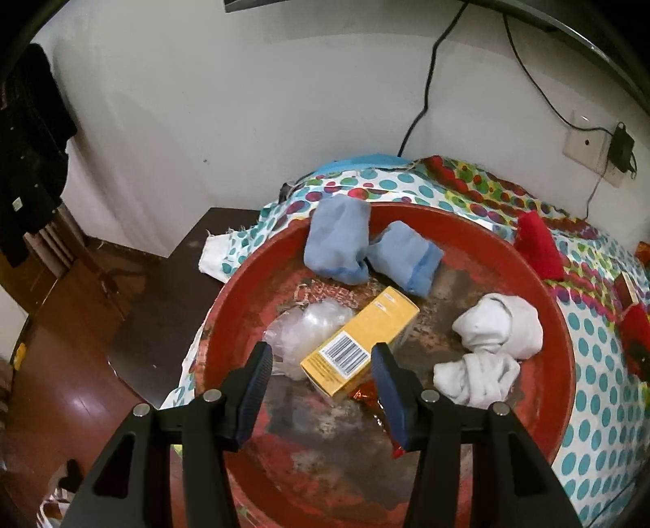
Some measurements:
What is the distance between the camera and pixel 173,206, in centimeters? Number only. 70.6
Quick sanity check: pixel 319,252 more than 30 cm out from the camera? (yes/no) no
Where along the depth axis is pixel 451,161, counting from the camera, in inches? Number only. 12.2
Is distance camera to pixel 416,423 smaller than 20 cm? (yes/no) yes
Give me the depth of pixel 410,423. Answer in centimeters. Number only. 6.7
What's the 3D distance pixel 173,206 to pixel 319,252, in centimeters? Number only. 72.1
